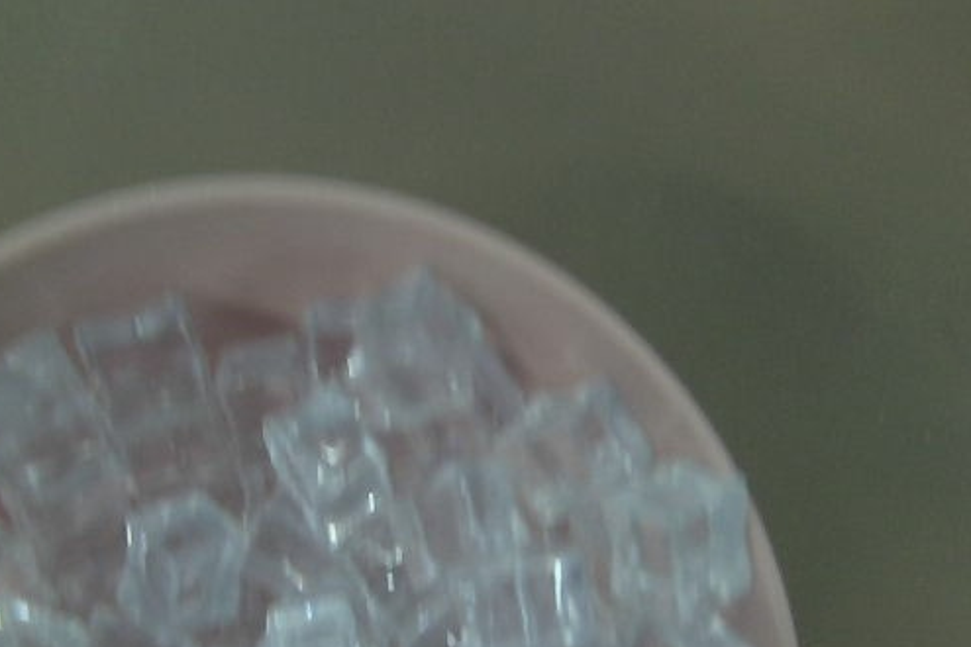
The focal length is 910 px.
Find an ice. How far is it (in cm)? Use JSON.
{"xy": [183, 567], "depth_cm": 21.0}
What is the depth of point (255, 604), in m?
0.216
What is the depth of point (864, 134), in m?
0.315
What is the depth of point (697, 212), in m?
0.299
